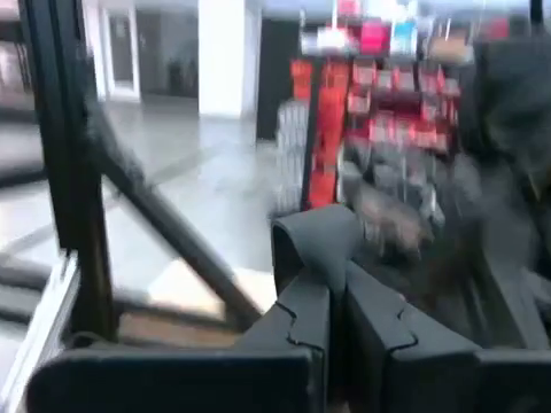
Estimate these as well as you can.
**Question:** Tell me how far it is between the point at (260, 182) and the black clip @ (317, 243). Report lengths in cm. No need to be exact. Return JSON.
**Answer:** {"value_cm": 308}

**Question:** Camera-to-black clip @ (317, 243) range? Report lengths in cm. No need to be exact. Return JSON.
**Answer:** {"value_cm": 10}

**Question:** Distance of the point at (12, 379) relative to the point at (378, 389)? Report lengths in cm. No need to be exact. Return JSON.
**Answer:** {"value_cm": 38}

